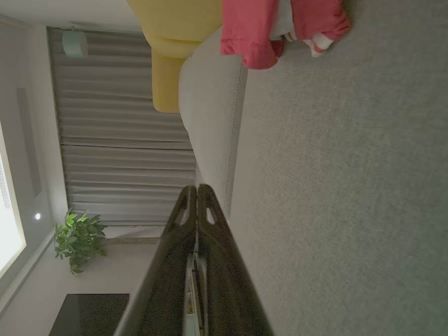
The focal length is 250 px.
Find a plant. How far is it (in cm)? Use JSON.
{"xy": [78, 234], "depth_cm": 324.2}
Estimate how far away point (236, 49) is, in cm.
27.8
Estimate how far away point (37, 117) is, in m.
3.413
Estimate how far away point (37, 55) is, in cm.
315.1
